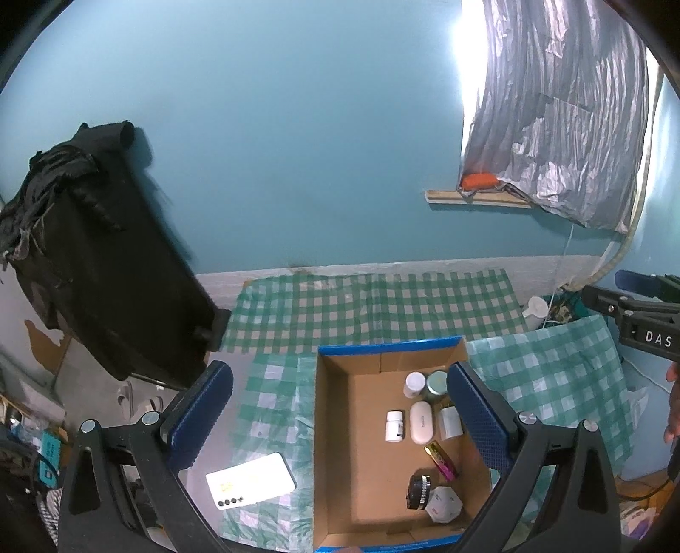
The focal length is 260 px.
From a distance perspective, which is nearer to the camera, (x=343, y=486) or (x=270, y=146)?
(x=343, y=486)

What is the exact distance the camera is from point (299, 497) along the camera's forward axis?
1.038ft

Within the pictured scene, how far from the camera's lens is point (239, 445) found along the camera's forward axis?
0.38 m

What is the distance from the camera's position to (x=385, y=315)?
2.943ft

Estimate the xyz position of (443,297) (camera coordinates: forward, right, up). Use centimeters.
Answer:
(93.3, 39.9, -4.2)

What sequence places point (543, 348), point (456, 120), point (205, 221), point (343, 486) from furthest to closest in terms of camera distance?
point (205, 221) → point (456, 120) → point (543, 348) → point (343, 486)

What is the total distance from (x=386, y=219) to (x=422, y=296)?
0.32 m

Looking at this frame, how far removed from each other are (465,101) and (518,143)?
277mm

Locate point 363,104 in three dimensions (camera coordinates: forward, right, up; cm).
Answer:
(55.8, 6.4, 47.2)

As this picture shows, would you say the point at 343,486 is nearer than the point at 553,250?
Yes

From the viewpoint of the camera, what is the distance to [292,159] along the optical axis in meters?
0.69

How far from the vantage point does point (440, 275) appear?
3.231 feet

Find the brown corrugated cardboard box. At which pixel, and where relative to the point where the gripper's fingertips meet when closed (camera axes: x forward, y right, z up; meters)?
[340,426], offset (0.263, 0.004, -0.200)

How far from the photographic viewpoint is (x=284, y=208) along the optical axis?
2.714ft

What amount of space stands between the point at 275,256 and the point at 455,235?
694mm

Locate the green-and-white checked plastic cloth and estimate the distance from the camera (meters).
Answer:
(370, 306), 0.930 meters

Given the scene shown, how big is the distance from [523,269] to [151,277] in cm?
156.9

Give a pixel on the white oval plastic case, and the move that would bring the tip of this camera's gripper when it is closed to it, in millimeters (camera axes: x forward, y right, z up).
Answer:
(422, 422), offset (227, 132, -181)

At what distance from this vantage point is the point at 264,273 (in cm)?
108.1

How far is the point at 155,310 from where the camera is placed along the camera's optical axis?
2.731 ft
